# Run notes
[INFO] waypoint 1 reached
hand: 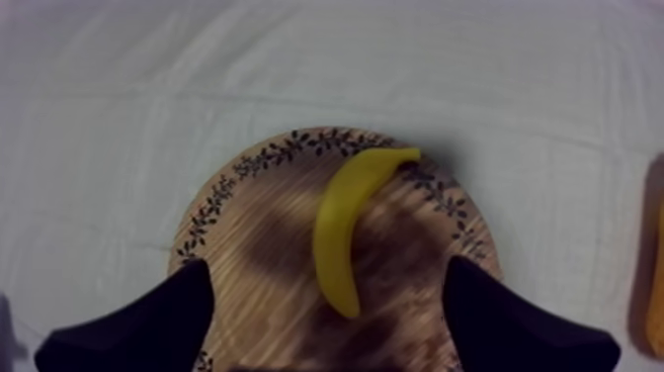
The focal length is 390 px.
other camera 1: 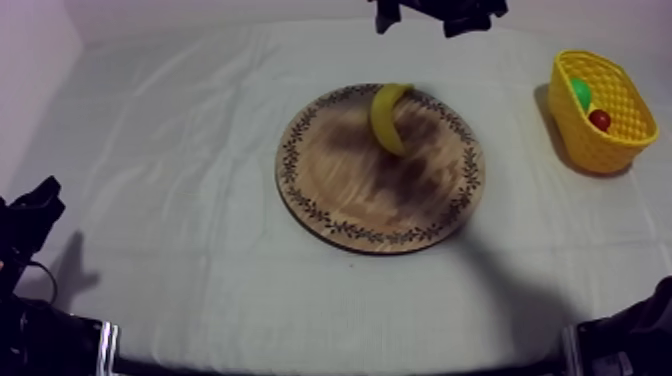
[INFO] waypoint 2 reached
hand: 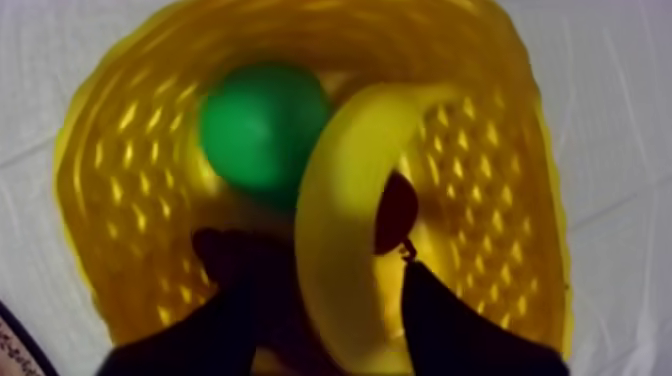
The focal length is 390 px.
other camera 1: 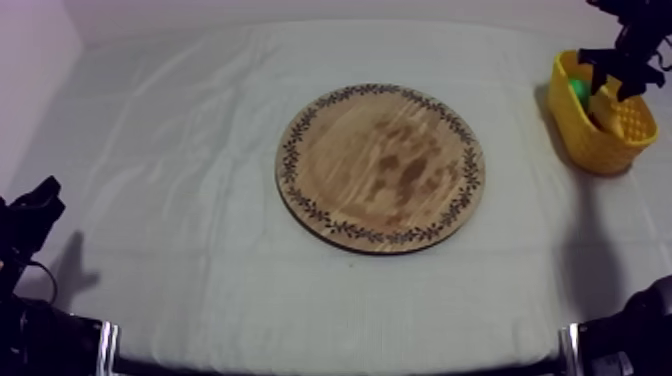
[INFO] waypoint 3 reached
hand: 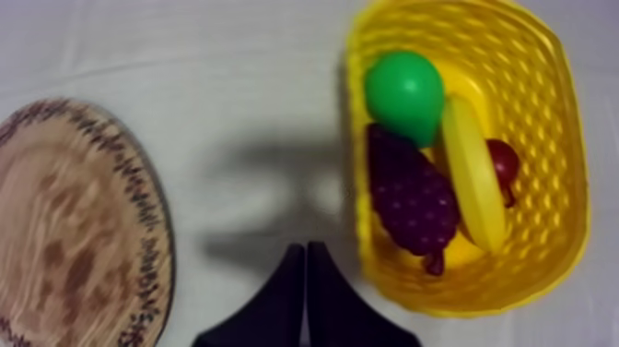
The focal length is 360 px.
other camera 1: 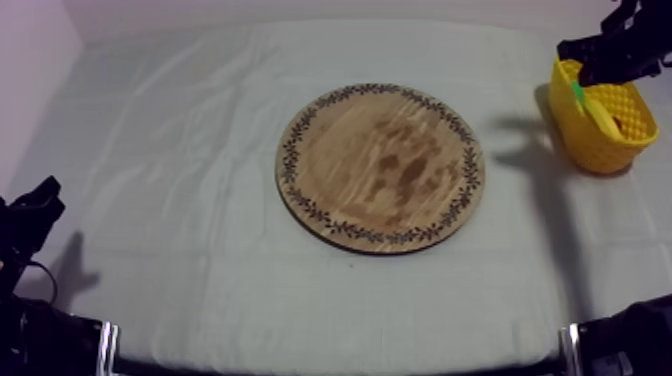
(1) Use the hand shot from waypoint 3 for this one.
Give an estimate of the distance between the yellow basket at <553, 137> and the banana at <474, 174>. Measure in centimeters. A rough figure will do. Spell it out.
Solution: Eight centimetres
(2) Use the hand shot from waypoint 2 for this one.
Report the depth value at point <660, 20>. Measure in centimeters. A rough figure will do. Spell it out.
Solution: Twenty-five centimetres
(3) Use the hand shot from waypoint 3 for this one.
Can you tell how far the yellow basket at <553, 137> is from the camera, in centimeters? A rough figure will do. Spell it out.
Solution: Twenty-five centimetres
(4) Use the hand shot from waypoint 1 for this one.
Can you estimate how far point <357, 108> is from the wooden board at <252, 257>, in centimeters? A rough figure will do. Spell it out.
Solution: Seventeen centimetres
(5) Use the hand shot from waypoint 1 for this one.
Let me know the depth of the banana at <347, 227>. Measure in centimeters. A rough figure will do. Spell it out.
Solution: Thirty centimetres
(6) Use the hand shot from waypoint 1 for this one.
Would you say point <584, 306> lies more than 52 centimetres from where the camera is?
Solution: No
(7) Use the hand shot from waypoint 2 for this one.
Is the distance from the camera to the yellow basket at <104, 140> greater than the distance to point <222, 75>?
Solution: No
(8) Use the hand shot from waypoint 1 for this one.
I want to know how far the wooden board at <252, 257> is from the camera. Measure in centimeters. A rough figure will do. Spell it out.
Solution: Thirty-four centimetres
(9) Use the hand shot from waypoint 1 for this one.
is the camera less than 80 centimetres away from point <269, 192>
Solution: Yes
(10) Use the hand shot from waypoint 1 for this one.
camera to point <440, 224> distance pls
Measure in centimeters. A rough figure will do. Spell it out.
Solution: Thirty-two centimetres
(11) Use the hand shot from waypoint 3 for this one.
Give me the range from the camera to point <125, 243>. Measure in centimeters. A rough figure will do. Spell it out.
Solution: Twenty-eight centimetres
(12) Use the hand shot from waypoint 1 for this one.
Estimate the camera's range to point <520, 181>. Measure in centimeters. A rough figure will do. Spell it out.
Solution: Thirty-two centimetres
